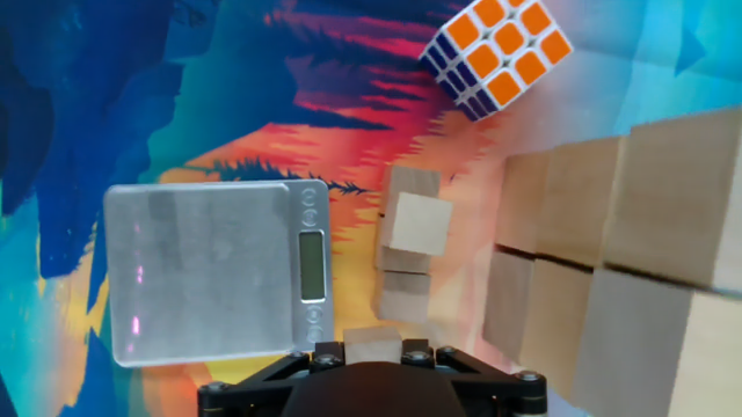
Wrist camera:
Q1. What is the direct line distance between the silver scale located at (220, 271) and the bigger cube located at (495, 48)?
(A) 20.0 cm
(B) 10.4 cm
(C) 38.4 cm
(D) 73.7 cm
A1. (A) 20.0 cm

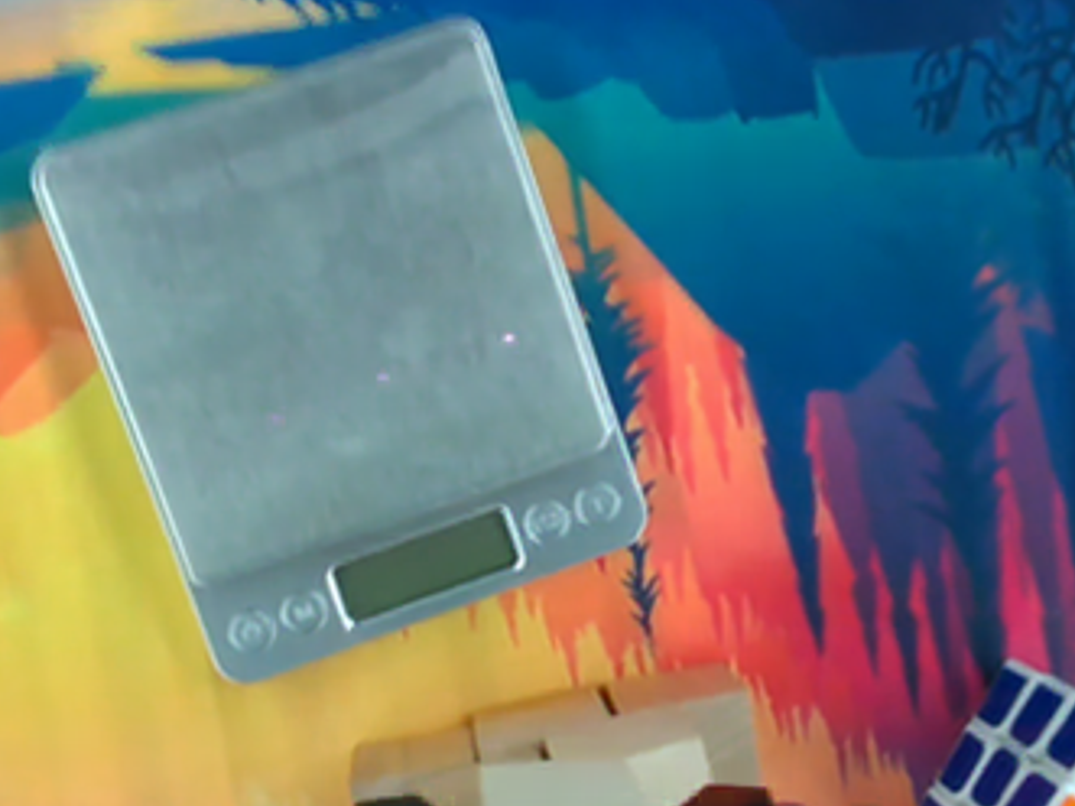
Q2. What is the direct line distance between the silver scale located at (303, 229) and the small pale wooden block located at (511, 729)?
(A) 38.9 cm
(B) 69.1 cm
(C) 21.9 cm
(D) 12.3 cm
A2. (D) 12.3 cm

